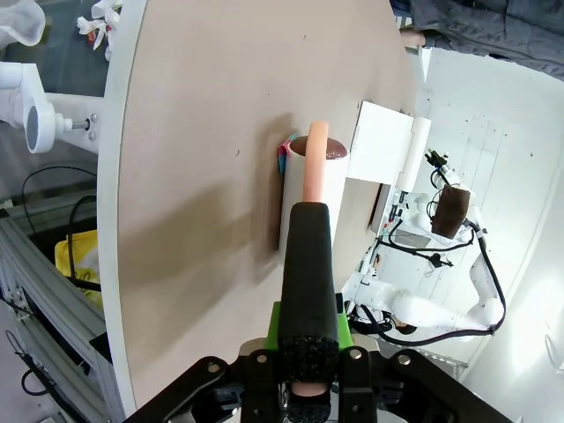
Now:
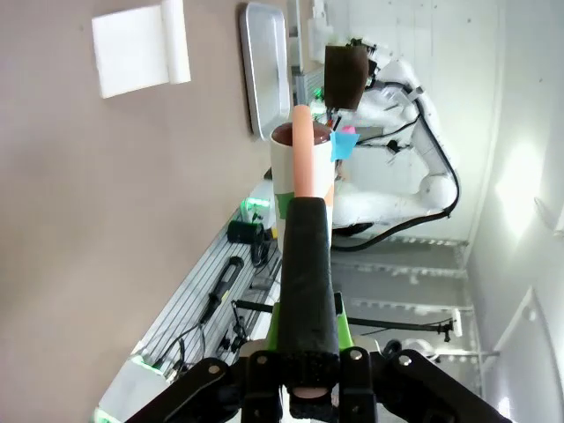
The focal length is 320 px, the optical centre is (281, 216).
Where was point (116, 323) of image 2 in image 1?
hidden
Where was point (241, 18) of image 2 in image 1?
hidden
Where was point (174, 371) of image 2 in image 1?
hidden
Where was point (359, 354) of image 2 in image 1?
on the gripper
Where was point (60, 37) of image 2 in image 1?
[352, 106]
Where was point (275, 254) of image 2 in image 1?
hidden
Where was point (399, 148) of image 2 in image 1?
[442, 263]
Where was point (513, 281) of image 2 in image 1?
[504, 409]
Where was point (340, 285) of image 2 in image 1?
hidden
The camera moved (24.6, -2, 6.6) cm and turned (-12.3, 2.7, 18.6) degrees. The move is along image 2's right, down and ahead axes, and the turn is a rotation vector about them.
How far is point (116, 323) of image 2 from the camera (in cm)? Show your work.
In image 1: hidden, so can't triangulate
Depth by eye ≈ 38.2 cm
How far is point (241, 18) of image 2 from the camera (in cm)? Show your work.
In image 1: hidden, so can't triangulate
Depth by eye ≈ 63.0 cm
